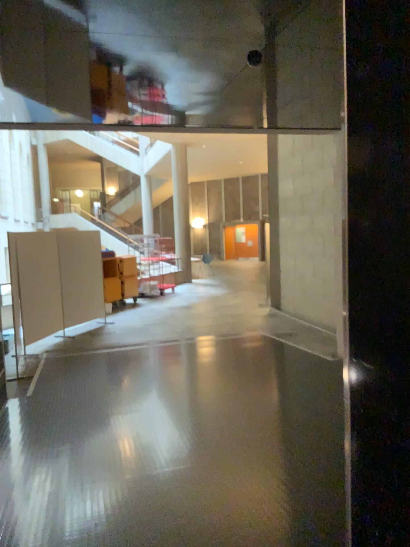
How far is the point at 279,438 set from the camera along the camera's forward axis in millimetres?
3350

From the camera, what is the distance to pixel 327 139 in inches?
45.5

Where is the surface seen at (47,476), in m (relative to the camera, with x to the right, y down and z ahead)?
(-1.02, 1.31, 2.93)

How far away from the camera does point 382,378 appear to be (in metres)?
1.01

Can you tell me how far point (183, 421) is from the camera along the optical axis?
3.76 meters

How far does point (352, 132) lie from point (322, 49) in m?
0.25

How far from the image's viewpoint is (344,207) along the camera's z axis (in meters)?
1.11

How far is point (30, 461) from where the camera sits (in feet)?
10.3

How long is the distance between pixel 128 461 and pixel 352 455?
2.30 m

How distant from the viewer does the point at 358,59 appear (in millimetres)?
1019

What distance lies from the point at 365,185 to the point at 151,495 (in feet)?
7.53

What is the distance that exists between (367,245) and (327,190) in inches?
9.0

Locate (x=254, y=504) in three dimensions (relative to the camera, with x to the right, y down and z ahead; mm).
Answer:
(262, 1261, 2490)

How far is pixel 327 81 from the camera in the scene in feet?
3.72

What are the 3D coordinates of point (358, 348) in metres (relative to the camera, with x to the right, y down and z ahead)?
(0.35, 0.18, 1.06)

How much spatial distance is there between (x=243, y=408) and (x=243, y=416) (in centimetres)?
17

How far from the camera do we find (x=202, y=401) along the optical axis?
410 centimetres

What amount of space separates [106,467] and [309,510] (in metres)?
1.34
